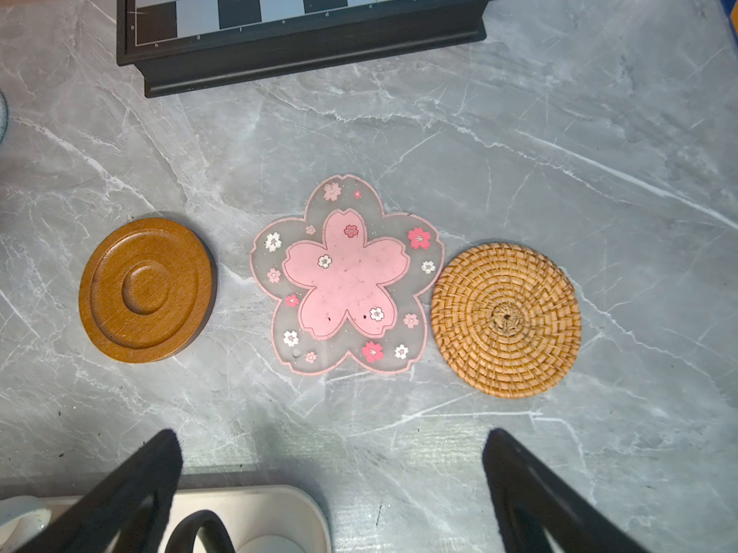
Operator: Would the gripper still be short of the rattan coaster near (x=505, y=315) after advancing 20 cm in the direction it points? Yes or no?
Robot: No
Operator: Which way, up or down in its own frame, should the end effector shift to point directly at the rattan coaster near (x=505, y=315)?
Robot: To aim directly at the rattan coaster near (x=505, y=315), the end effector must shift, in its own frame, down.
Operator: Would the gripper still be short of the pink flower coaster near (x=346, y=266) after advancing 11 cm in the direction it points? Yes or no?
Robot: Yes
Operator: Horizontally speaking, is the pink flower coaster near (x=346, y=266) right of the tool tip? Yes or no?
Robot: Yes
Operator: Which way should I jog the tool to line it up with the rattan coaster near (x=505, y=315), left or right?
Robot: To grasp the rattan coaster near (x=505, y=315), the jaws have to slide right.
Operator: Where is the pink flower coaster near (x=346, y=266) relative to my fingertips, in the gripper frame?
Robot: The TCP reaches the pink flower coaster near (x=346, y=266) after a tool-frame translation of 1.5 cm right, 2.4 cm down and 16.2 cm forward.
